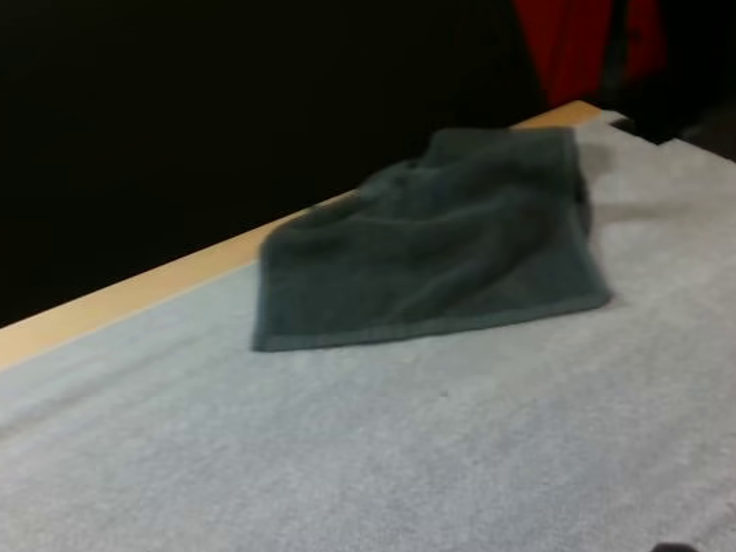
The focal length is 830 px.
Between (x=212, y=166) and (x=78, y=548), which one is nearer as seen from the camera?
(x=78, y=548)

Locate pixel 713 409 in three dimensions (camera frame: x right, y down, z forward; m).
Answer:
(0.158, 0.061, 0.381)

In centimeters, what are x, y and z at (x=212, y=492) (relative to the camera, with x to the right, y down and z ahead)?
(-7.2, 10.1, 38.8)

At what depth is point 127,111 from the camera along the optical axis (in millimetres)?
681

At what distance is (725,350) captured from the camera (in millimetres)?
409

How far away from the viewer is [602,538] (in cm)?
34.0

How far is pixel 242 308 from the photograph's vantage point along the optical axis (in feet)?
1.565

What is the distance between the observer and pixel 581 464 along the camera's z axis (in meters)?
0.372

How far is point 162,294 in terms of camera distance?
0.498 metres

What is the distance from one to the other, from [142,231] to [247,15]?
0.195 meters

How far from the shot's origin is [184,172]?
0.692 m

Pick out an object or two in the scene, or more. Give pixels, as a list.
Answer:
- towel (434, 239)

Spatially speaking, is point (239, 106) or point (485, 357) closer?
point (485, 357)

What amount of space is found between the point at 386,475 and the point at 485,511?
0.160 ft

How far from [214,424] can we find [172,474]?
3.3cm

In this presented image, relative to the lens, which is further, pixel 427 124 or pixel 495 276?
pixel 427 124

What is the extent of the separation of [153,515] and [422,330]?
165 mm

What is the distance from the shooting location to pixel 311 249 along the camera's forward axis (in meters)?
0.506
